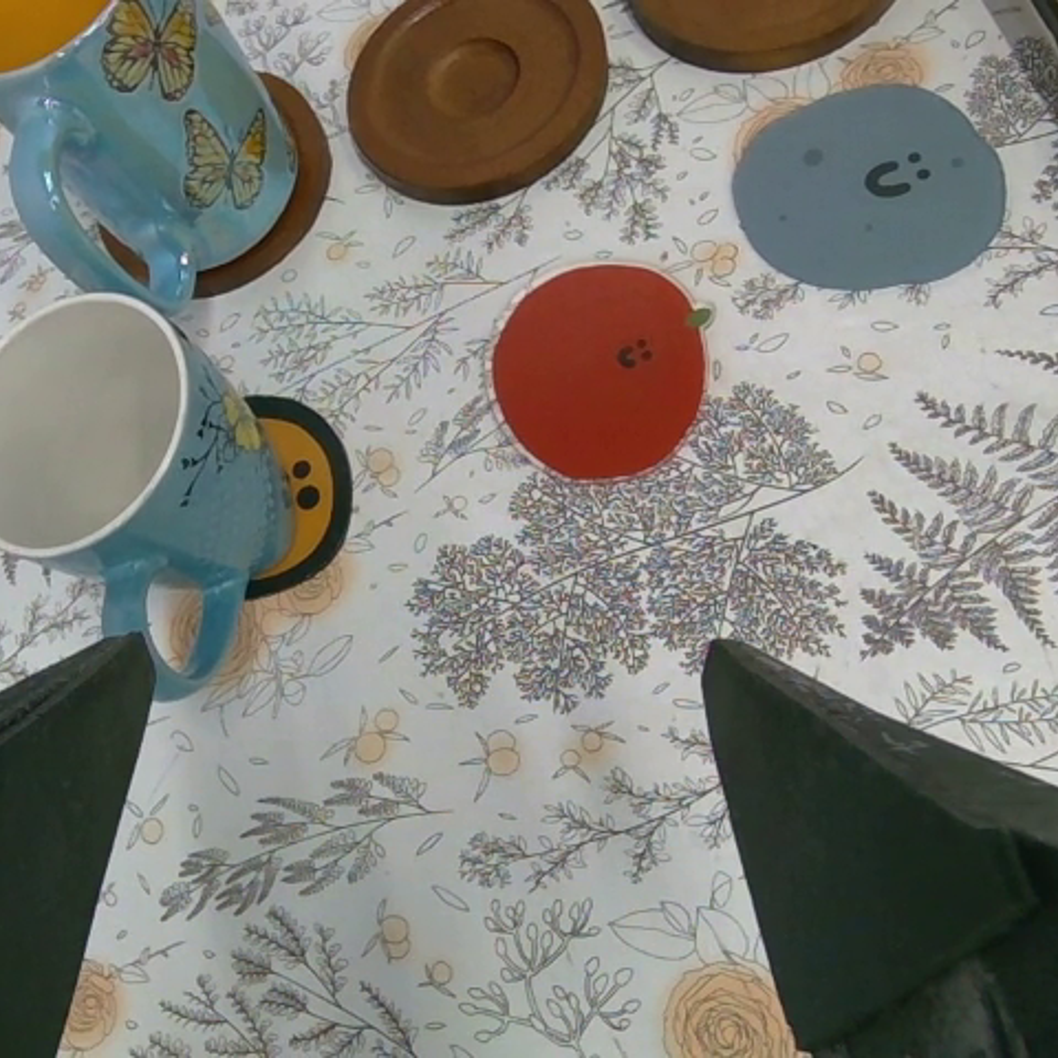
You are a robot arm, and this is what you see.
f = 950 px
Input: Am I right that the red coaster at <598, 362> is wider than 4 cm? Write 1 for yes and 0 for no.
Output: 1
Input: The grey-blue coaster at <869, 175> is how far from the dark brown coaster at <481, 71>? Answer in cm.
Output: 16.0 cm.
